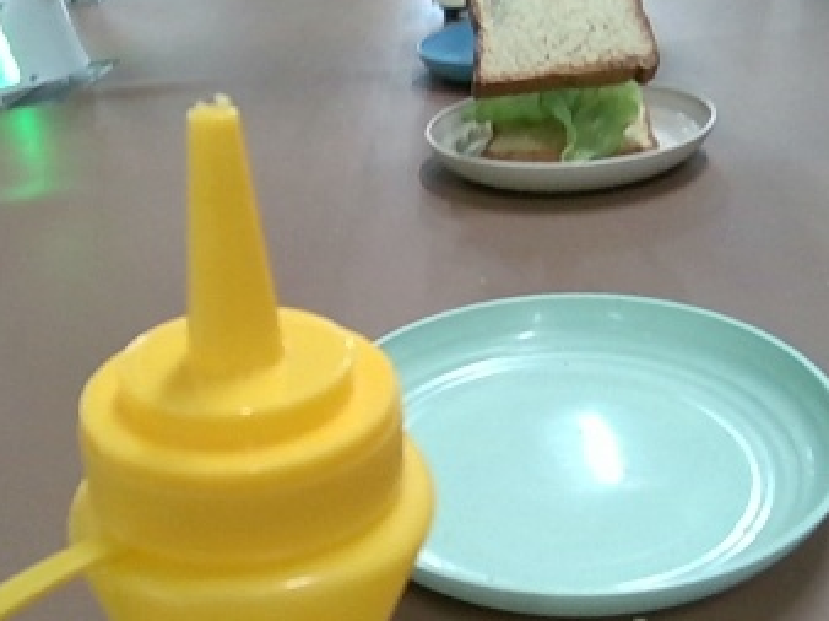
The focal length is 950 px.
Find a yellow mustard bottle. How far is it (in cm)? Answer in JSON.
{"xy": [253, 497], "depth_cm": 9.2}
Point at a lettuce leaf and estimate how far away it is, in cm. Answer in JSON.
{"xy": [597, 116], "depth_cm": 61.8}
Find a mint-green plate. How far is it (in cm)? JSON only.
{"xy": [629, 450], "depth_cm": 36.5}
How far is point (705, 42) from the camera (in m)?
0.888
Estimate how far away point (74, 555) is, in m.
0.098
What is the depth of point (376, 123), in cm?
79.6
